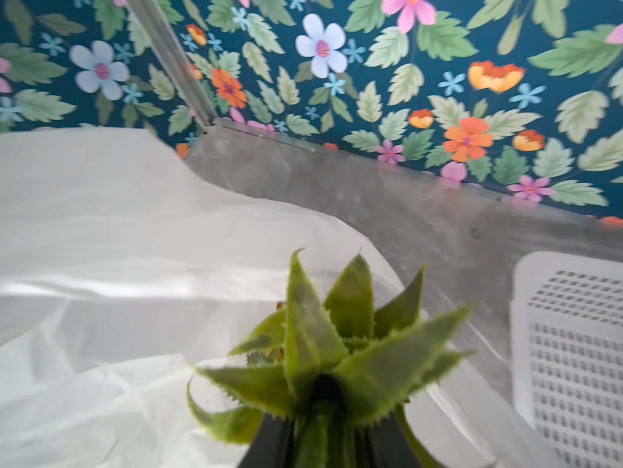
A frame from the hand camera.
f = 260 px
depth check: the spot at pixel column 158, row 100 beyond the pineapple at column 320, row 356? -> yes
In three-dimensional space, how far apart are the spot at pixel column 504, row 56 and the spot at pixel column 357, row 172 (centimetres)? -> around 27.1 centimetres
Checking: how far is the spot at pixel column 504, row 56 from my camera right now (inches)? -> around 11.8 inches
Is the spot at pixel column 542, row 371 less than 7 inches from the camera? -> no
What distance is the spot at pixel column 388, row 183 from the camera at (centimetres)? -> around 49.6 centimetres
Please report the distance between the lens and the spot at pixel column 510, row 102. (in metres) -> around 0.334 metres
